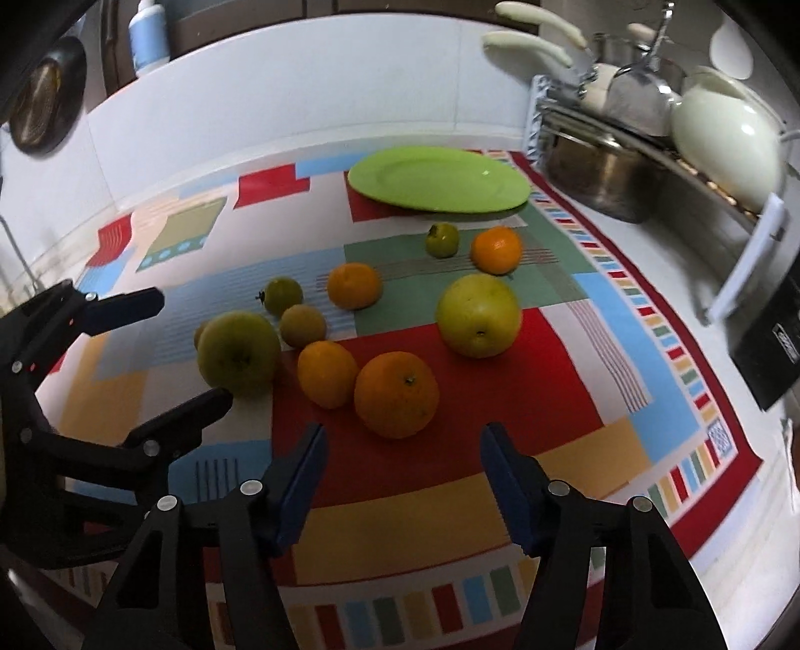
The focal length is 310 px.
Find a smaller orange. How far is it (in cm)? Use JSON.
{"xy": [328, 373], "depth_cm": 15.0}
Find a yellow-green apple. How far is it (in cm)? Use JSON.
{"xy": [479, 315], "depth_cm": 15.7}
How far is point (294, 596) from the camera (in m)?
0.100
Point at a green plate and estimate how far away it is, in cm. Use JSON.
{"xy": [440, 188], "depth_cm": 33.3}
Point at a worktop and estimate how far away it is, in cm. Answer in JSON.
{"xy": [650, 240], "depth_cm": 30.7}
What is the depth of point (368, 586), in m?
0.107
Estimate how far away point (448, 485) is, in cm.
13.8
